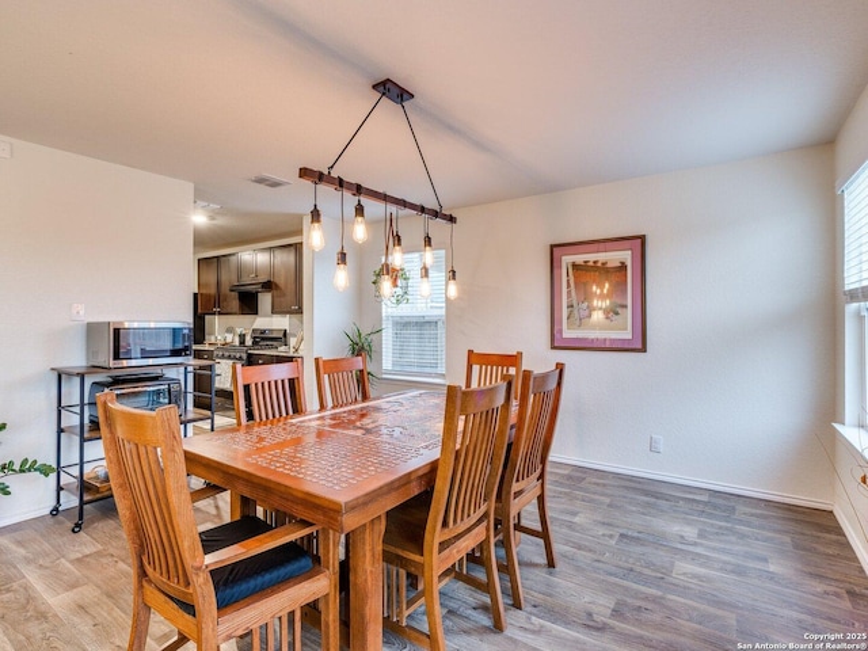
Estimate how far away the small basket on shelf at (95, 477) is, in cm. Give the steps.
Edges: (97, 465), (97, 493)
Real size ≈ 18.5 cm
Size in the image = 493 − 465 = 28 px
Focal length ≈ 440 px
Depth = focal length × real size / size in the image = 440 × 18.5 / 28 = 290.7 cm
